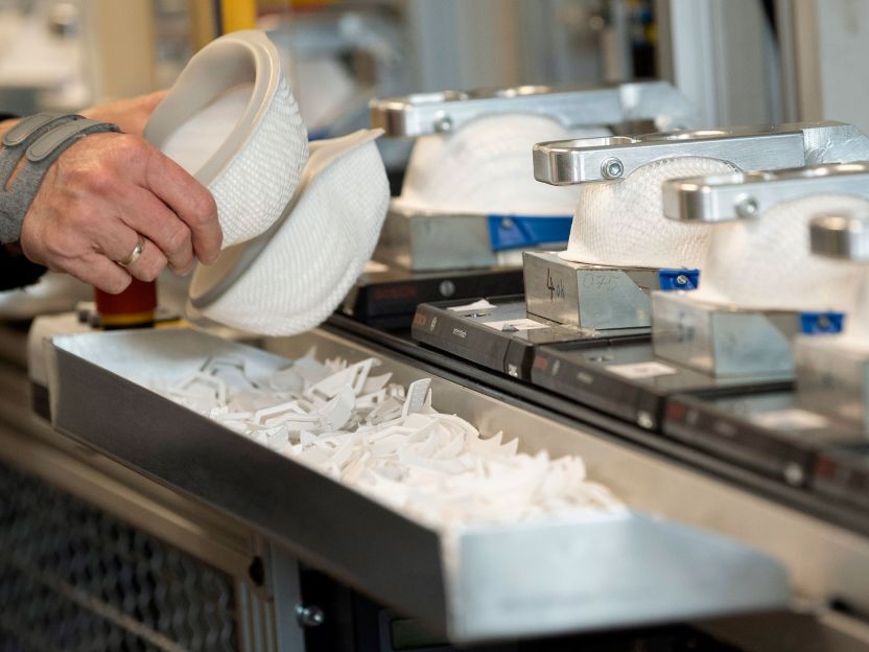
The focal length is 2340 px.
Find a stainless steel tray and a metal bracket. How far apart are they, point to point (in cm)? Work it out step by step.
Stainless steel tray: at (385, 538), depth ≈ 133.1 cm
Metal bracket: at (844, 182), depth ≈ 147.2 cm
Gap across the image ≈ 34.9 cm
Depth gap = 147.2 - 133.1 = 14.1 cm
Straight-line distance = √(gap across the image² + depth gap²) = √(34.9² + 14.1²) = 37.6 cm
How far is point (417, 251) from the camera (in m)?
2.045
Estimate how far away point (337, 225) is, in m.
1.817
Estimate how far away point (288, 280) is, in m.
1.789
